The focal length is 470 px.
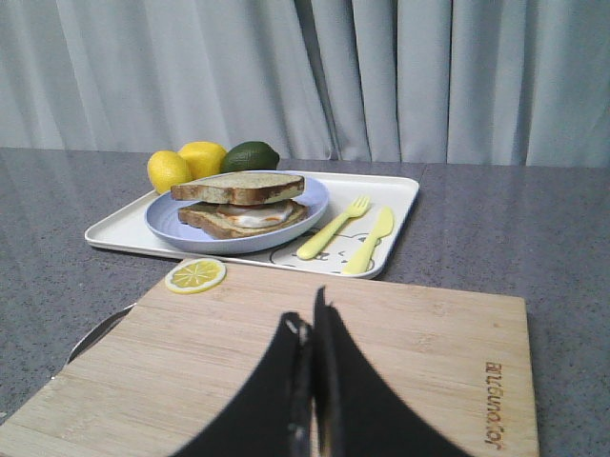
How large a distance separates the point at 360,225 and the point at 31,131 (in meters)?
0.823

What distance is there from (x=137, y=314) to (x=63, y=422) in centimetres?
11.4

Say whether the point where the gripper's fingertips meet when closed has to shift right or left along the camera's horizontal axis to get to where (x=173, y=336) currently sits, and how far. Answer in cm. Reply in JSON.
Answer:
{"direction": "left", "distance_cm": 10.6}

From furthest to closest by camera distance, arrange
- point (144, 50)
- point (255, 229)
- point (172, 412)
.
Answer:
point (144, 50), point (255, 229), point (172, 412)

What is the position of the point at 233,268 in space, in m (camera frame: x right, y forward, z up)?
(-0.069, 0.468, -0.050)

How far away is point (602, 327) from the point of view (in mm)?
372

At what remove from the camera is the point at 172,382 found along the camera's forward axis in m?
0.333

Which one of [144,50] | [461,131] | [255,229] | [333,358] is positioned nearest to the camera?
[333,358]

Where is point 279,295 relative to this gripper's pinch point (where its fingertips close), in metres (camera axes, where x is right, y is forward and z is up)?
(-0.023, 0.302, -0.038)

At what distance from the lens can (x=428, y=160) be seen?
2.439ft

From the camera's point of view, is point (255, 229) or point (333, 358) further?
point (255, 229)

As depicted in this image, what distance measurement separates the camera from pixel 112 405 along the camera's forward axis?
319 millimetres

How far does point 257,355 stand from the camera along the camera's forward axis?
35.1cm

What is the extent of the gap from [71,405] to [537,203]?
1.763ft

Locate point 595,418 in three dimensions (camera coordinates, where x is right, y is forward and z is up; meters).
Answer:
(0.185, 0.297, -0.127)

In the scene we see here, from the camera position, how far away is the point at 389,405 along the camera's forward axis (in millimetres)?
73

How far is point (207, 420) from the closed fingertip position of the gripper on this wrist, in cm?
21.7

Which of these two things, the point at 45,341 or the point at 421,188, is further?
the point at 421,188

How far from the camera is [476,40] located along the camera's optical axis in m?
0.638

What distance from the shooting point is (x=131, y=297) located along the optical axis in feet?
1.528

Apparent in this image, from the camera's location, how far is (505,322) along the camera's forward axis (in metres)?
0.360

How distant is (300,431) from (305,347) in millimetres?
26

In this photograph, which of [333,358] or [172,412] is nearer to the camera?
[333,358]

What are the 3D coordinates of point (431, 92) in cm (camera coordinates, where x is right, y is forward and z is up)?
(18.9, 69.1, 18.3)

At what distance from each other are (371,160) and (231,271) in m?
0.393

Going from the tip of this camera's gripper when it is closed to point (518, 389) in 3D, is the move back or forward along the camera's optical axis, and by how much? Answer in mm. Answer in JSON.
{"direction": "forward", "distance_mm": 185}

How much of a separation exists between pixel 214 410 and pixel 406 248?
27.8 cm
